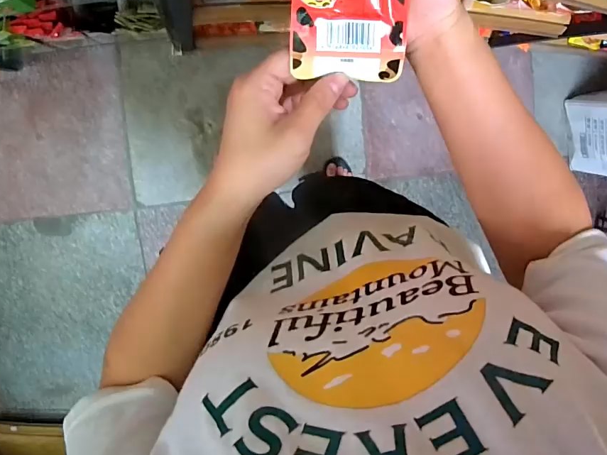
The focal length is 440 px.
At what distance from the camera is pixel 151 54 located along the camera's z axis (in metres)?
1.08

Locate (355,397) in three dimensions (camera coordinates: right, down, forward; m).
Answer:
(0.023, 0.081, 0.193)

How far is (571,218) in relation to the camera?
26.3 cm

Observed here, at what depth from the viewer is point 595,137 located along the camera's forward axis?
1.37 meters

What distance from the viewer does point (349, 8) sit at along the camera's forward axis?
0.24m

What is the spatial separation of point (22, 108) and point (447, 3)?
1.23 metres

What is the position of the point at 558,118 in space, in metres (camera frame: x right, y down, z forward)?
(1.008, -0.400, 1.467)

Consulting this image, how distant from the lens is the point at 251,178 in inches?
10.88

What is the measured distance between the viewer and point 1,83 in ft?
3.25

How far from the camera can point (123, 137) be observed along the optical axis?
1132mm

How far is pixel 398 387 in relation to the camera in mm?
190

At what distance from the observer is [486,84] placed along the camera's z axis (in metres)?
0.26

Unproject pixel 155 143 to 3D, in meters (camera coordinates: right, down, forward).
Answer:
(-0.408, -0.223, 1.137)
